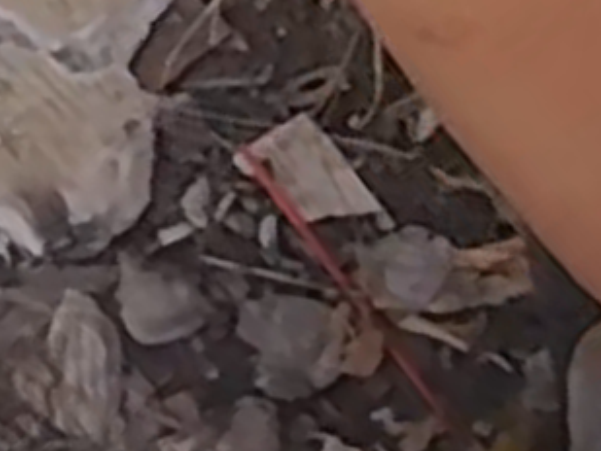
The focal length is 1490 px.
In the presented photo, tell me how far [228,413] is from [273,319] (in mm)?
67

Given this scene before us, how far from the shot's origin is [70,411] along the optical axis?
36.28 inches

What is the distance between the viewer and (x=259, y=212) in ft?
3.21

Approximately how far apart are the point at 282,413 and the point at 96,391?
0.384ft

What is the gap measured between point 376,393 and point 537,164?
0.60m

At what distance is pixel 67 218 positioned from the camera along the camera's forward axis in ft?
3.01

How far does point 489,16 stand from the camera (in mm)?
307

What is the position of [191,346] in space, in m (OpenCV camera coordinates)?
(-0.070, 0.078, 0.952)

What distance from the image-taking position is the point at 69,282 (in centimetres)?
95.0

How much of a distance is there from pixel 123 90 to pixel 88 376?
188 mm

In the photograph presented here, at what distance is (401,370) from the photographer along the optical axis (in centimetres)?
93.3

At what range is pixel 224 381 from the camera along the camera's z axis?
3.047ft

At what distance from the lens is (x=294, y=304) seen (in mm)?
943

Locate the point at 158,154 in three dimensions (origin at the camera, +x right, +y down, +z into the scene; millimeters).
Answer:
(-94, -47, 986)

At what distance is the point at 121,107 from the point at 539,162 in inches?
25.45

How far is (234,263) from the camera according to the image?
974 mm

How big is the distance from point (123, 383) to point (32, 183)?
0.14 m

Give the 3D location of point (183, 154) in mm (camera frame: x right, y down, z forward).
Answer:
(-77, -47, 986)
